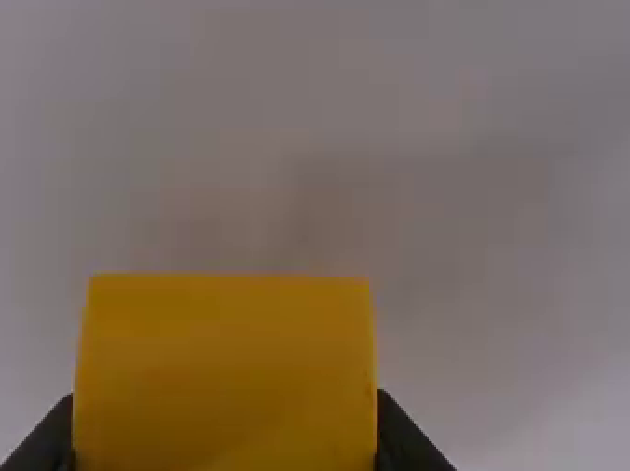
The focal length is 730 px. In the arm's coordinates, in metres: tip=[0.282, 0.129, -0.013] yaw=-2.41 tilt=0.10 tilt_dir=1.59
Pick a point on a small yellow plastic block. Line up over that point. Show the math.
Small yellow plastic block: pixel (226, 362)
Going straight down, the gripper lands at: (227, 434)
Error right in the image ≈ 0.000 m
Error up in the image ≈ 0.021 m
Image right, in the arm's axes = (cos(yaw), sin(yaw)) = (cos(-2.41), sin(-2.41)) = (-0.744, -0.668)
Image up, in the arm's axes = (-sin(yaw), cos(yaw)) = (0.668, -0.744)
Move = error right × image right + error up × image up = 0.000 × (-0.744, -0.668) + 0.021 × (0.668, -0.744) = (0.014, -0.016) m
Target = tip + move = (0.282, 0.129) + (0.014, -0.016) = (0.296, 0.113) m
Distance to move = √(0.014² + (-0.016)²) = 0.021 m
Lined up already (within 0.02 m)? 0.021 ≥ 0.02, so no
